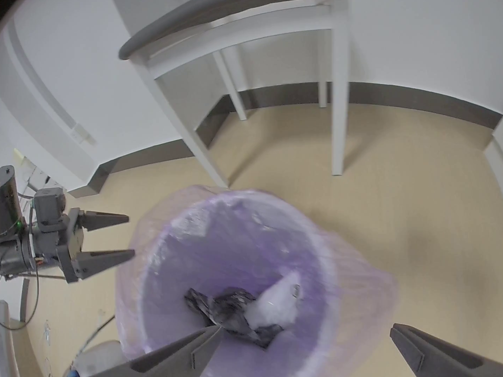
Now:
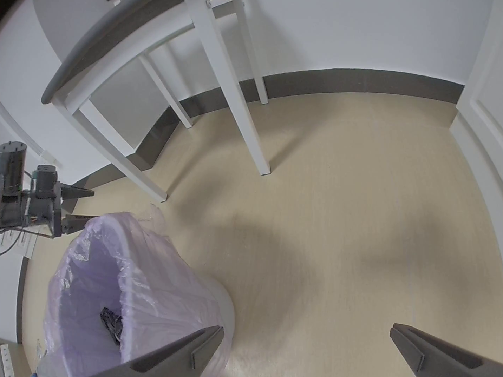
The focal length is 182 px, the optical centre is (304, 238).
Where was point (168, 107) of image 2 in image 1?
[225, 96]
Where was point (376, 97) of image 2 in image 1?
[423, 115]
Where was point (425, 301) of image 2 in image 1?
[469, 294]
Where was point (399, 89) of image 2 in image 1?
[443, 110]
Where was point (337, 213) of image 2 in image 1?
[403, 217]
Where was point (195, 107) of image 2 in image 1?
[249, 100]
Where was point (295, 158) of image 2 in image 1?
[362, 164]
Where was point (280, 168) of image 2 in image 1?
[350, 170]
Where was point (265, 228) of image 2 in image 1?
[342, 224]
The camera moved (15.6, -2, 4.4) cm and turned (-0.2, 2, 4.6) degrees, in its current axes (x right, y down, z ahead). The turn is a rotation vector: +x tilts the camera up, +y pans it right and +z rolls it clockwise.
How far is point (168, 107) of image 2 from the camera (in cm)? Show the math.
Match in image 1: (225, 96)
Lens distortion: too large to triangulate
Estimated depth ≈ 55.1 cm
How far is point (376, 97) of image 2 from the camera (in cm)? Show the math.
Match in image 1: (423, 115)
Lens distortion: too large to triangulate
Estimated depth ≈ 53.6 cm
